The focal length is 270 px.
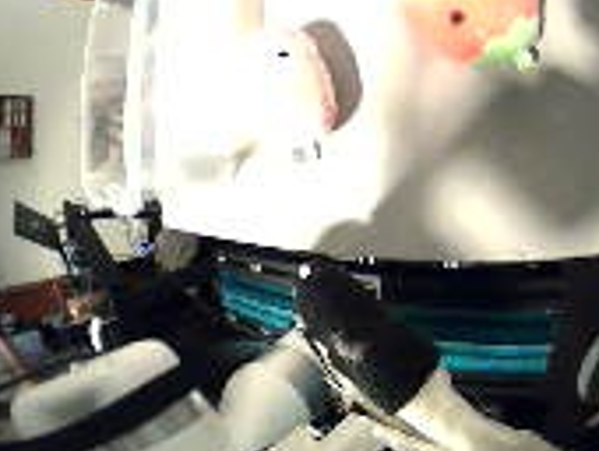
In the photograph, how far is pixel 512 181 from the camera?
0.207m

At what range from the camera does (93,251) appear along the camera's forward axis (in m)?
1.004

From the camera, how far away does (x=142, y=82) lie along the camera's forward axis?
0.252 m

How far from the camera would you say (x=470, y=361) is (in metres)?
0.316

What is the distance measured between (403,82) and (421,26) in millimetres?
77

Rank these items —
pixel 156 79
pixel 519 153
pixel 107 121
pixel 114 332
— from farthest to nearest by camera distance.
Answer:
pixel 114 332 → pixel 107 121 → pixel 156 79 → pixel 519 153

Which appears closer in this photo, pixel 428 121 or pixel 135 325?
pixel 428 121

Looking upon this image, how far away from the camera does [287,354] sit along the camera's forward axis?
0.999ft

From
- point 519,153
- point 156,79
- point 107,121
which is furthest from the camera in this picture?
point 107,121

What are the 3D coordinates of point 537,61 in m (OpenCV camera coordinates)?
(0.226, -0.137, 0.156)

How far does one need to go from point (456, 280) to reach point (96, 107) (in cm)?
68.1

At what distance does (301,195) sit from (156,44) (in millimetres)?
280

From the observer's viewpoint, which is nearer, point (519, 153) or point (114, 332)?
point (519, 153)

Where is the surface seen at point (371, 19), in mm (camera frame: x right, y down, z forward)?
(84, -234, 236)

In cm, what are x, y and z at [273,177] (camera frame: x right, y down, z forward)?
(-3.9, -6.7, 38.0)

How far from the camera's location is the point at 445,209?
10.01 inches

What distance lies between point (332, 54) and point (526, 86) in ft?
0.738

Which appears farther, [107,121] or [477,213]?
[107,121]

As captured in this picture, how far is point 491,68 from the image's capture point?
0.185 meters

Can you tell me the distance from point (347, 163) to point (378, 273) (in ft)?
0.532

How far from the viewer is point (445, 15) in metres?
0.138

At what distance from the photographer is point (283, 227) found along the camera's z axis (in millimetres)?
389

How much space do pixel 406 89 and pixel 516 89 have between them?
0.114 metres
